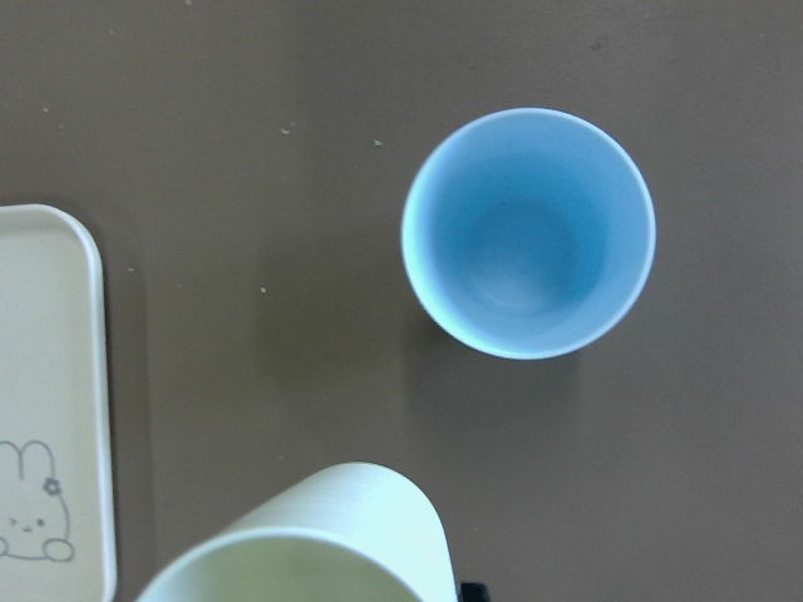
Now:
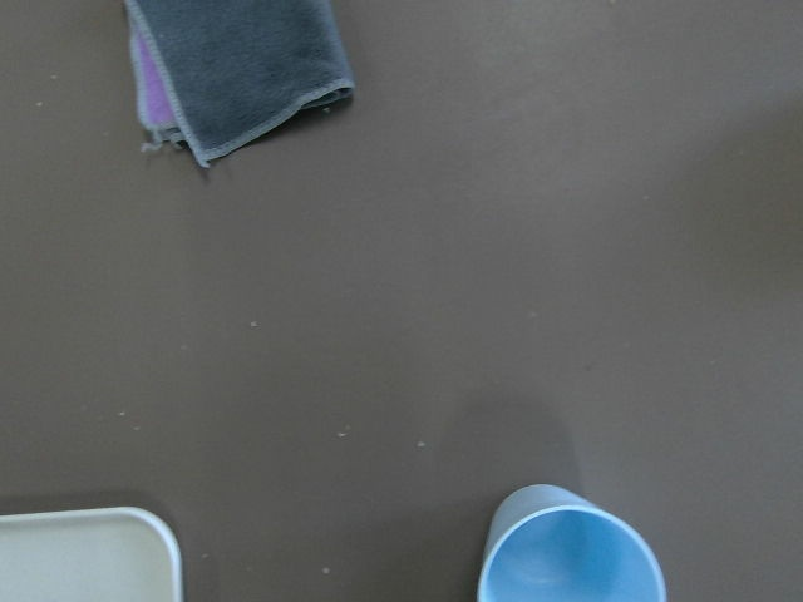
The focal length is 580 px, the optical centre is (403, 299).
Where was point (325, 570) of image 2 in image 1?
[262, 289]
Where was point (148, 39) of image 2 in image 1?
out of view
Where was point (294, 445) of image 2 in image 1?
[231, 144]
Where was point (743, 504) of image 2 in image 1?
[790, 218]
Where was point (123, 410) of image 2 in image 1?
[48, 106]
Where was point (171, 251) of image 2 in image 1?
out of view
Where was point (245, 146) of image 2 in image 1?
out of view
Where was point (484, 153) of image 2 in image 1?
out of view
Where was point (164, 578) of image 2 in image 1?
[86, 292]
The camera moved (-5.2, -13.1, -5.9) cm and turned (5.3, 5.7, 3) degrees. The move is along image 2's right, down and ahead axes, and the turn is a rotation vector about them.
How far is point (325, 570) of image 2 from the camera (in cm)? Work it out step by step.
In image 1: (262, 289)
Lens distortion: small
Corrected for the turn = (262, 289) rotated by (-5.3, -5.7, -3) degrees = (200, 352)
Disparity in y = 352 - 570 = -218 px
Pixels from centre = 352 - 299 = 53 px
Depth = (focal length · move down - pixels from centre · move ahead) / disparity = (580 · (-13.1) - 53 · (-5.9)) / (-218) = (-7598 - (-312.7)) / (-218) = -7285.3 / (-218) = 33.4 cm
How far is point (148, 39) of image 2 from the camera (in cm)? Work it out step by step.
In image 1: out of view, so can't triangulate
Estimated depth ≈ 35.5 cm
